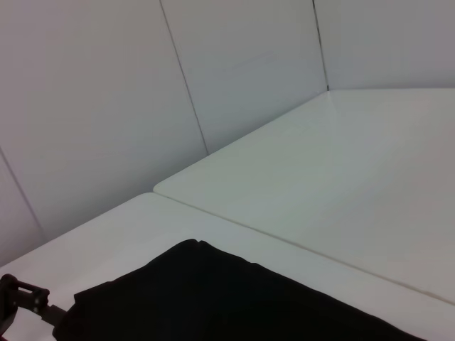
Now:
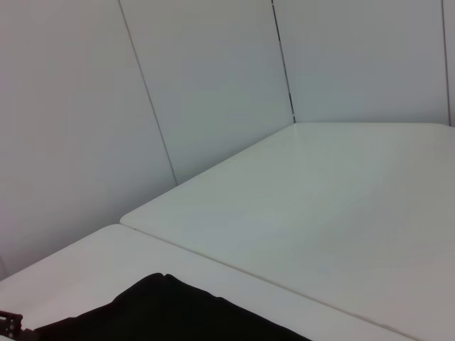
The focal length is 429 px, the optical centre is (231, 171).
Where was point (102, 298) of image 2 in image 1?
[137, 263]
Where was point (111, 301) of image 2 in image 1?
[145, 264]
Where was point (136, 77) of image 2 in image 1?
[166, 44]
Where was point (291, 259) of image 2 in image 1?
[327, 227]
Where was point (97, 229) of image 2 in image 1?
[130, 197]
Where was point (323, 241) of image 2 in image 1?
[360, 209]
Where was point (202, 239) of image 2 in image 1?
[235, 206]
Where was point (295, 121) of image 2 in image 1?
[328, 89]
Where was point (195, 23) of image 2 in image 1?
out of view
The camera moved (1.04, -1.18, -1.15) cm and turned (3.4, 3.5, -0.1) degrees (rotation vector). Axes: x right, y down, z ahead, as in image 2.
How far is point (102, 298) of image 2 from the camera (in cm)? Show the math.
Same point in image 1: (137, 263)
Lens distortion: small
Without the rotation = (137, 263) rotated by (-3.4, -3.5, 0.1) degrees = (107, 291)
Disparity in y = 291 - 298 = -7 px, too small to triangulate
Depth ~ 61.1 cm
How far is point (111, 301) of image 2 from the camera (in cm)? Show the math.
Same point in image 1: (145, 264)
Lens distortion: small
Without the rotation = (145, 264) rotated by (-3.4, -3.5, 0.1) degrees = (116, 292)
Disparity in y = 292 - 301 = -9 px, too small to triangulate
Depth ~ 57.7 cm
